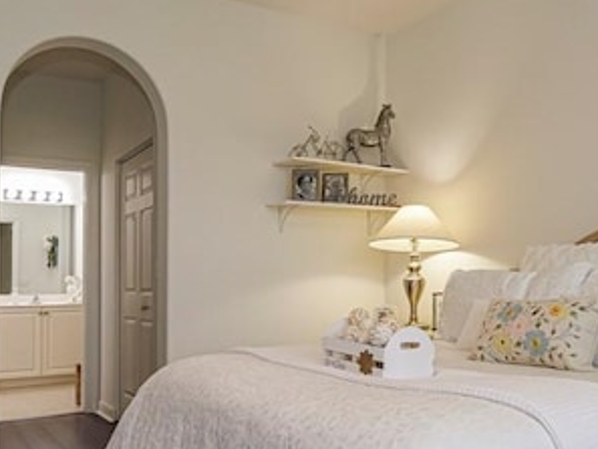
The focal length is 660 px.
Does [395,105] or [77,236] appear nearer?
[395,105]

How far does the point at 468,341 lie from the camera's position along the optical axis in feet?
8.97

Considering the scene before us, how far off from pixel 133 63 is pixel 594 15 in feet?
7.85

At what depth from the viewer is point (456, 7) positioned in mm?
4098

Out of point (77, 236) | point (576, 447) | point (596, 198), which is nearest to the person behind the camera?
point (576, 447)

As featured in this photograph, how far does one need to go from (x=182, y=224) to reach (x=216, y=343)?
0.72 meters

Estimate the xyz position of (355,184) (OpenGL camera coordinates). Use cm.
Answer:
(38, 25, -447)

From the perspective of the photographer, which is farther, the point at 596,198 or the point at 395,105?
the point at 395,105

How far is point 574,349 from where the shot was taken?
2.14m

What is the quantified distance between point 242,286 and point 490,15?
210 cm

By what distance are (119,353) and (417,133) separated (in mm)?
2717

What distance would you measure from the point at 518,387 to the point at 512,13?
276cm

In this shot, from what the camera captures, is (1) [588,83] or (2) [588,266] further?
(1) [588,83]

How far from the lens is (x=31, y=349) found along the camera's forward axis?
21.1ft

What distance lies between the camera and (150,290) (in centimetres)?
443

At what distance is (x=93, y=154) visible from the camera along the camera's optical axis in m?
5.59

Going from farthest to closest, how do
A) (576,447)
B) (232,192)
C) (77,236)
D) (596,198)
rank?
(77,236)
(232,192)
(596,198)
(576,447)

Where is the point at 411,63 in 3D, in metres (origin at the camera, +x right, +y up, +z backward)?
(0.73, 1.02, -4.42)

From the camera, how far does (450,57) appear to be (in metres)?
4.12

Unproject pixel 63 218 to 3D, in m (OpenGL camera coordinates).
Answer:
(-2.63, 0.04, -7.39)

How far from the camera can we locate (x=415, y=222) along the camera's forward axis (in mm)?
3772

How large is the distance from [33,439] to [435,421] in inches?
149

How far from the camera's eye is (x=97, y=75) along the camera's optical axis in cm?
550
